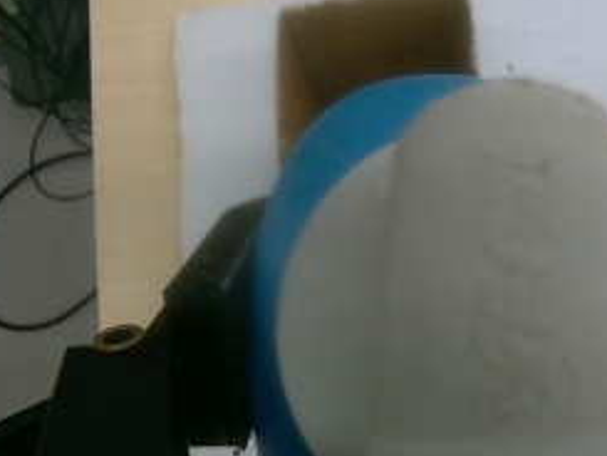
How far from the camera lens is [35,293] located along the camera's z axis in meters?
1.200

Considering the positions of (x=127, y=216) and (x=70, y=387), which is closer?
(x=70, y=387)

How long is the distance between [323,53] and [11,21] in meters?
1.179

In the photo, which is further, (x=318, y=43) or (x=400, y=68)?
(x=400, y=68)

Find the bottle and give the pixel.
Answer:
(469, 303)

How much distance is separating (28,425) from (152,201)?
0.408 m

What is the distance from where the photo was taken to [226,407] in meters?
0.081

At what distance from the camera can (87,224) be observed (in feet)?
3.930

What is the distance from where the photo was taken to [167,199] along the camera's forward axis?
0.467 m

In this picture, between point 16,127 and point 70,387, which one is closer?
point 70,387

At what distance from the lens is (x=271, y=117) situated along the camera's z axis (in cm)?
44.9

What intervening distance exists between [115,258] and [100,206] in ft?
0.156

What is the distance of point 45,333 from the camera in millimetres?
1184

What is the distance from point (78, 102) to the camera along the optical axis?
4.077 ft

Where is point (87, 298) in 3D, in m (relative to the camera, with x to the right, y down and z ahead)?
(-0.438, 0.145, 1.177)

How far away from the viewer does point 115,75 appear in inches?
19.53

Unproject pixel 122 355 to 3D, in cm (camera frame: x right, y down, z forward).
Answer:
(-2.3, 1.6, 7.3)

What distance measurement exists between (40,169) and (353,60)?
3.583 feet
